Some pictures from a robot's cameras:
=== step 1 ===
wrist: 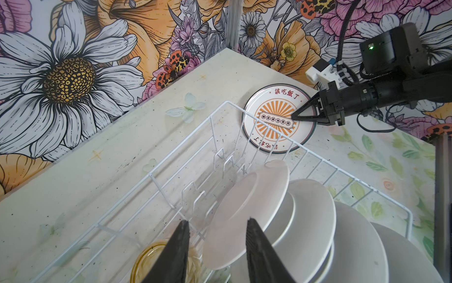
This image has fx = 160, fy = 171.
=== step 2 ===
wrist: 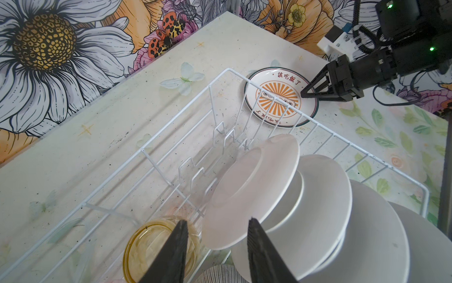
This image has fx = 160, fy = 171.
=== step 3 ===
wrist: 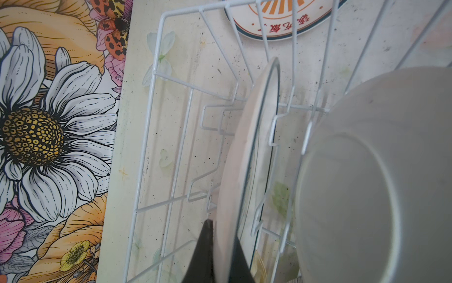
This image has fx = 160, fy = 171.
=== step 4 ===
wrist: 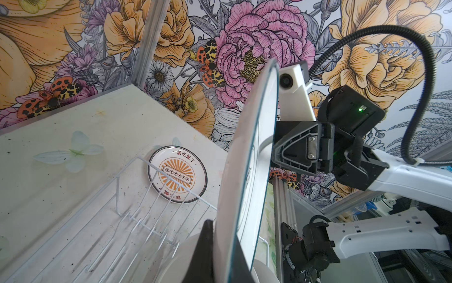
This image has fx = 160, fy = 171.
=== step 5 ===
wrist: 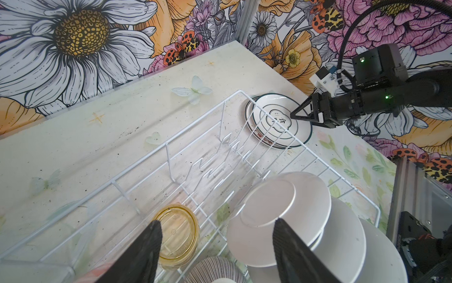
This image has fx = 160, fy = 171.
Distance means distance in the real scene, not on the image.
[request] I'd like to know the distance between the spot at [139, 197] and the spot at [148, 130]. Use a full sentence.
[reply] The actual distance between the spot at [139, 197] and the spot at [148, 130] is close to 0.145 meters.
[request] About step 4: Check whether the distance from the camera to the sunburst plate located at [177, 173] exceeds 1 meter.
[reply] no
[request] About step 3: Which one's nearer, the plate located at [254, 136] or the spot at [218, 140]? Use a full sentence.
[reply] When the plate located at [254, 136] and the spot at [218, 140] are compared by distance to the camera, the closer is the plate located at [254, 136].
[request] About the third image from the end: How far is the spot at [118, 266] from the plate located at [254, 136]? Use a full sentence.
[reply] The plate located at [254, 136] lies at a distance from the spot at [118, 266] of about 0.488 meters.
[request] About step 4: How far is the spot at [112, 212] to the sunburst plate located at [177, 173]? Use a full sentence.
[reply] The distance of the spot at [112, 212] from the sunburst plate located at [177, 173] is about 0.179 meters.
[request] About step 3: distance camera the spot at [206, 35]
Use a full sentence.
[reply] In camera coordinates, the spot at [206, 35] has a depth of 0.270 meters.
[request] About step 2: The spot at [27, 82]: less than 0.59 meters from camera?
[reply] yes
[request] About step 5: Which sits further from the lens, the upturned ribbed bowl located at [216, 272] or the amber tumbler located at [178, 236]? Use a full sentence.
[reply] In terms of distance to the camera, between the amber tumbler located at [178, 236] and the upturned ribbed bowl located at [216, 272] the larger belongs to the amber tumbler.
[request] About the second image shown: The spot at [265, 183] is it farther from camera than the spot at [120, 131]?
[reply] no
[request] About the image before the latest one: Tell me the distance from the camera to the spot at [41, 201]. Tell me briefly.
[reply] The spot at [41, 201] sits 0.287 meters from the camera.
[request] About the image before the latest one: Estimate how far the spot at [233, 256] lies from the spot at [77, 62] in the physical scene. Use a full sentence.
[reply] The real-world distance between the spot at [77, 62] and the spot at [233, 256] is approximately 0.561 meters.
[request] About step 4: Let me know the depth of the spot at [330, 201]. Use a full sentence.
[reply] The camera sees the spot at [330, 201] at a depth of 0.801 meters.
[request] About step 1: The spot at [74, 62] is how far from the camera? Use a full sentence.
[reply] The estimated depth of the spot at [74, 62] from the camera is 0.316 meters.
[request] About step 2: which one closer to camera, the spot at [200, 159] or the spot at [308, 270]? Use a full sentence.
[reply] For the spot at [200, 159] versus the spot at [308, 270], closer to the camera is the spot at [308, 270].
